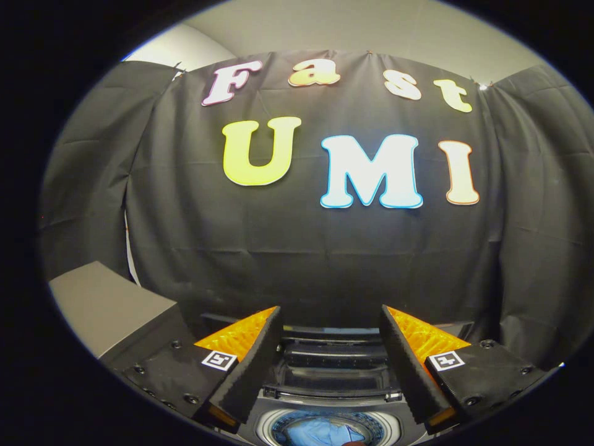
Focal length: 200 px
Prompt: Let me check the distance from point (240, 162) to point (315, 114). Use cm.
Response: 35.5 cm

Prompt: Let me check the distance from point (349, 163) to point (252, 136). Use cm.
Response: 40.5 cm

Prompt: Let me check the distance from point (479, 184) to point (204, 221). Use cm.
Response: 109.2 cm

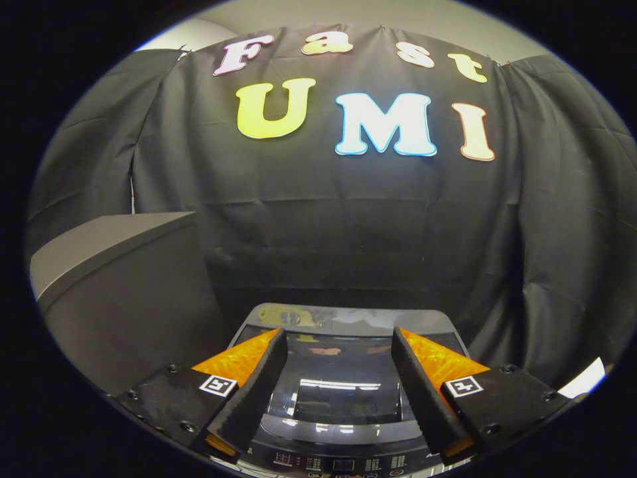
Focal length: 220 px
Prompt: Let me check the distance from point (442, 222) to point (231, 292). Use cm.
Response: 90.1 cm

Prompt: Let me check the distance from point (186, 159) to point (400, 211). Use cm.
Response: 86.5 cm

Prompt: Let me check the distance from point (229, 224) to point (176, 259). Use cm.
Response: 58.3 cm

